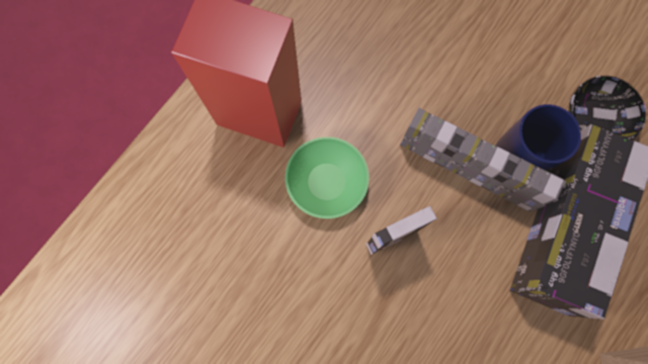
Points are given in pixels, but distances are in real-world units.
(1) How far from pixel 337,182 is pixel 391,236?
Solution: about 170 mm
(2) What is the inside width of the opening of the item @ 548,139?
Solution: about 73 mm
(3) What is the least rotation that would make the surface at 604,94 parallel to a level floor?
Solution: about 44 deg
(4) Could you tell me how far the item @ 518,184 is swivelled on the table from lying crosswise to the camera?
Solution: about 28 deg
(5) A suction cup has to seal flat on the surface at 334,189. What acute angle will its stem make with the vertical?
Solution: about 0 deg
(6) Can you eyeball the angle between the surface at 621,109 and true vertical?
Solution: about 47 deg
